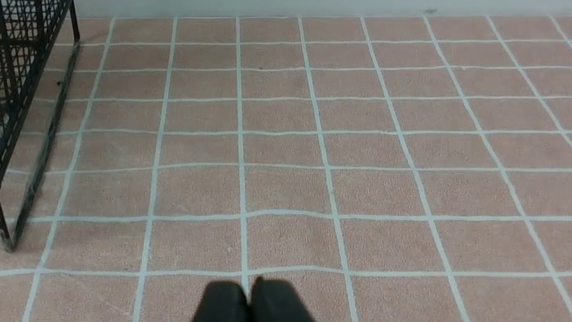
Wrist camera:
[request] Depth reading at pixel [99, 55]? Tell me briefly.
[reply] The depth of pixel [99, 55] is 542mm.
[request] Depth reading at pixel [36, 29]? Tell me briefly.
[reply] The depth of pixel [36, 29] is 464mm.
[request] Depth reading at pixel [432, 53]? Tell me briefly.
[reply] The depth of pixel [432, 53] is 556mm.
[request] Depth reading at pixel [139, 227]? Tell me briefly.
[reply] The depth of pixel [139, 227] is 394mm.
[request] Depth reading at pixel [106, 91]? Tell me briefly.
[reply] The depth of pixel [106, 91] is 502mm.
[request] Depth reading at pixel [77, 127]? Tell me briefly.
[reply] The depth of pixel [77, 127] is 468mm.
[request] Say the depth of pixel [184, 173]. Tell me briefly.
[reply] The depth of pixel [184, 173] is 433mm.
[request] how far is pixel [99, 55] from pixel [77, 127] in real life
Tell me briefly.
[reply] A straight line from pixel [77, 127] to pixel [99, 55] would be 93mm long.
